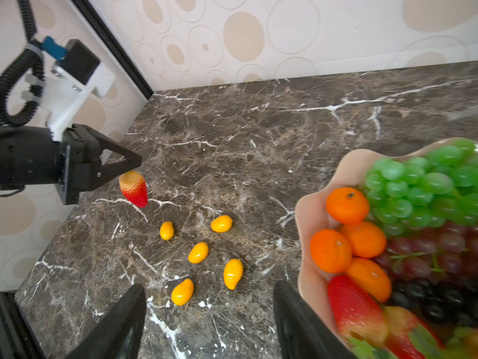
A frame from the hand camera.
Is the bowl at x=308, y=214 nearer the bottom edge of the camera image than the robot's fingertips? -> No.
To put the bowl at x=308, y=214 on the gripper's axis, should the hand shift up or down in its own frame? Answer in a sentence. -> Go down.
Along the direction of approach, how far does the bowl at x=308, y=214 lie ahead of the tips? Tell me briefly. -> Still 14.5cm.
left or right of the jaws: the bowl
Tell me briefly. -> Right, I think.
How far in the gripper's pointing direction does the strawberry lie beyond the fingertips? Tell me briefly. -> About 19.5cm.
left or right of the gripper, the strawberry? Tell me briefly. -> The strawberry? left.
